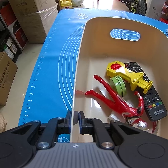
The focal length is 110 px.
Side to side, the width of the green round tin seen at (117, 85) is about 1 inch.
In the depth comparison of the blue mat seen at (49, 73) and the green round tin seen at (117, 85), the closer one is the green round tin.
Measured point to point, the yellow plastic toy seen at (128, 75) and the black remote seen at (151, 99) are 3 inches apart.
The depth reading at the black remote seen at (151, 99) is 7 inches.
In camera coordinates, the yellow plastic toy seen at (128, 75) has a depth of 8 inches.
